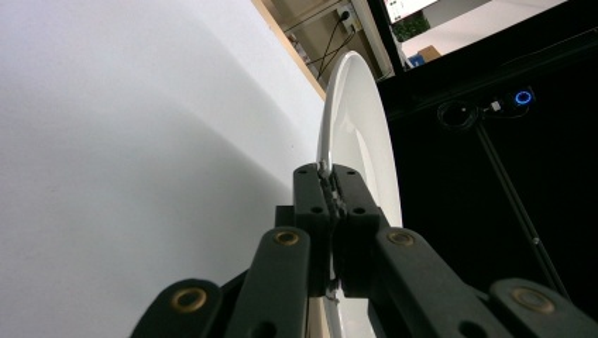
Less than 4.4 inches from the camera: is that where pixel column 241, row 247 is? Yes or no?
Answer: No.
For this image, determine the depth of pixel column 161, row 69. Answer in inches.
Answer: 7.3 inches, roughly.
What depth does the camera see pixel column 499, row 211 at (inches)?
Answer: Somewhere near 46.3 inches.
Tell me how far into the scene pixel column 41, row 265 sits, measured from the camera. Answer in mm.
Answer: Somewhere near 104 millimetres.
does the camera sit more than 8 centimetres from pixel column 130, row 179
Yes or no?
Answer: Yes.
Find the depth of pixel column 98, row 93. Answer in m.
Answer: I'd say 0.143 metres.
